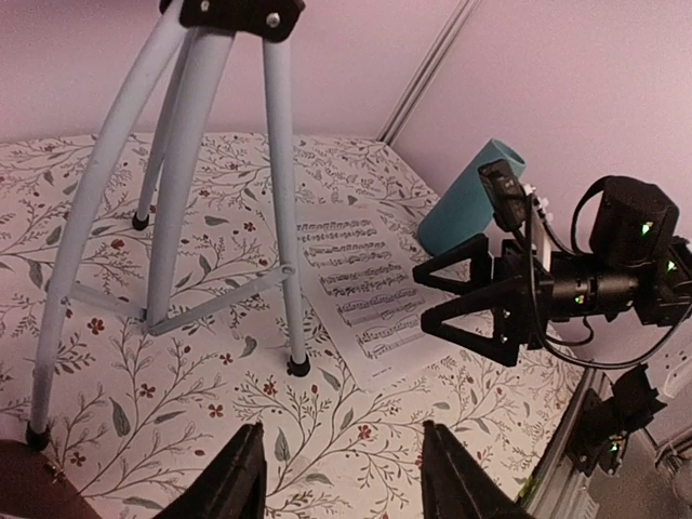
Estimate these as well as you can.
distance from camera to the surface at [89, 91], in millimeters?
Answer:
Approximately 401mm
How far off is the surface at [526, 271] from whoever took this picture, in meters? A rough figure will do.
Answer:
Approximately 0.24m
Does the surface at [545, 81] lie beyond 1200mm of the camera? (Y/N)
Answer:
N
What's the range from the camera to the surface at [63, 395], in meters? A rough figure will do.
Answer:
Approximately 0.23m
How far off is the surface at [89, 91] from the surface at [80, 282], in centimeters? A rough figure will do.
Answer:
Approximately 29cm
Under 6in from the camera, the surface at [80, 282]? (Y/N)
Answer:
N
